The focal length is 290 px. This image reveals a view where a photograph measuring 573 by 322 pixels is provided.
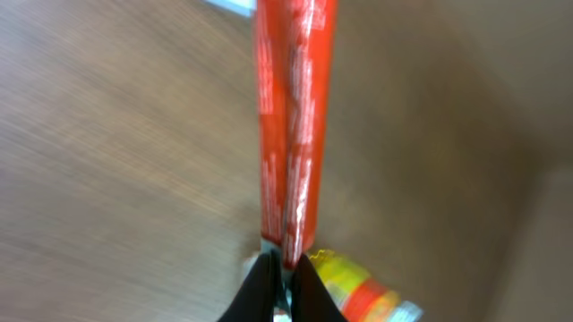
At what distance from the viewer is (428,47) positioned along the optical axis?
384 mm

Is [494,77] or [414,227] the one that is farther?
[494,77]

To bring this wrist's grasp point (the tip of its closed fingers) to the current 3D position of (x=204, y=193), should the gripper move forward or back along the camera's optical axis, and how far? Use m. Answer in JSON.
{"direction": "forward", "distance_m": 0.167}

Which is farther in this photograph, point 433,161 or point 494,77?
point 494,77

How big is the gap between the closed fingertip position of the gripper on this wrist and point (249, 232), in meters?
0.197

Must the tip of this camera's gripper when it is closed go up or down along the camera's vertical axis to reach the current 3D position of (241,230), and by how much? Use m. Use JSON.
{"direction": "down", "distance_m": 0.033}

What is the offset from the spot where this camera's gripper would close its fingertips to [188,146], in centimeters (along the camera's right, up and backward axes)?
(-8.3, 4.7, -15.8)

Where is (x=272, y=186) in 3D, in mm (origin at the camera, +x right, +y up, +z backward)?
(-3, -8, -84)

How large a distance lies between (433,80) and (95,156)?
1.326 feet

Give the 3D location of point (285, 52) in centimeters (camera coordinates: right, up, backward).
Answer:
(0.0, 2.9, -7.9)

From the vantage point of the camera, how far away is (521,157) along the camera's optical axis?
0.523 meters

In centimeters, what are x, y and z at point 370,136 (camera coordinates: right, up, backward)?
(10.4, 2.8, -35.0)

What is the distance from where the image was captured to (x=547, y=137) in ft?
1.768

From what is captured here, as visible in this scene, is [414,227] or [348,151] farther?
[414,227]

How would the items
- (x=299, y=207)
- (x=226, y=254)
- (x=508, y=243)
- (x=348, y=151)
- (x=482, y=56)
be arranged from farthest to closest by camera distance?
(x=508, y=243) > (x=482, y=56) > (x=348, y=151) > (x=226, y=254) > (x=299, y=207)

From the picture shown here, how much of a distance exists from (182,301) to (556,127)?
663 millimetres

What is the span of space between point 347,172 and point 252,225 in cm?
12.8

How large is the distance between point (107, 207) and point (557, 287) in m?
0.710

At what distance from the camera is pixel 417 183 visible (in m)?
0.396

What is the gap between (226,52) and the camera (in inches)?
10.30

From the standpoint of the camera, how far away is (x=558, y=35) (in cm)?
37.9

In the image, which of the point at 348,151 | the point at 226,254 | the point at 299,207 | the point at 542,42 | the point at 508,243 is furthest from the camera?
the point at 508,243

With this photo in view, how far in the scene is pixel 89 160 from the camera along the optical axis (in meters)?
0.219

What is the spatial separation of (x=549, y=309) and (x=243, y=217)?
58.3 centimetres

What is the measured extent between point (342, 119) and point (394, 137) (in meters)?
0.086

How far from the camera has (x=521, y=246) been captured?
552mm

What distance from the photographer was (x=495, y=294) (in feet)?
1.710
